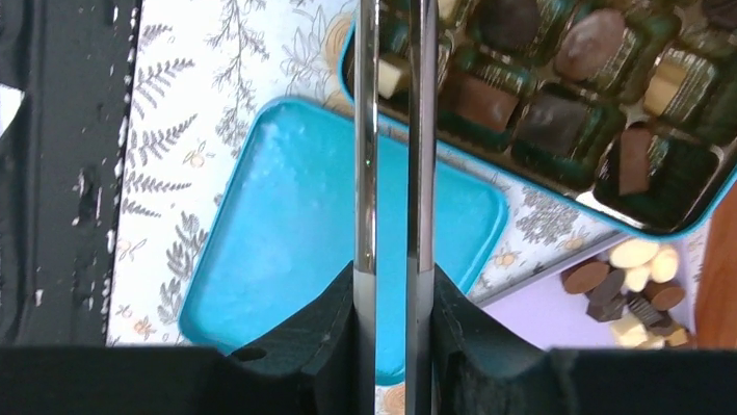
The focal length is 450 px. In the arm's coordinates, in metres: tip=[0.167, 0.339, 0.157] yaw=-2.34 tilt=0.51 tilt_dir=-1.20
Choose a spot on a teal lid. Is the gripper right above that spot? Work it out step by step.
Teal lid: at (295, 230)
Where the gripper would land: (342, 149)
Gap right in the picture ≈ -0.033 m
Gap up in the picture ≈ -0.053 m
Picture right, in the arm's axes = (cos(yaw), sin(yaw)) = (cos(-2.34), sin(-2.34)) = (-0.696, -0.718)
Picture up, in the arm's axes = (-sin(yaw), cos(yaw)) = (0.718, -0.696)
Move = gap right * picture right + gap up * picture up = -0.033 * (-0.696, -0.718) + (-0.053) * (0.718, -0.696) = (-0.015, 0.061) m
Target = tip + move = (0.167, 0.339) + (-0.015, 0.061) = (0.152, 0.400) m
Length of the move = sqrt((-0.015)^2 + 0.061^2) = 0.063 m
Lined up (within 0.02 m)? 0.063 >= 0.02, so no
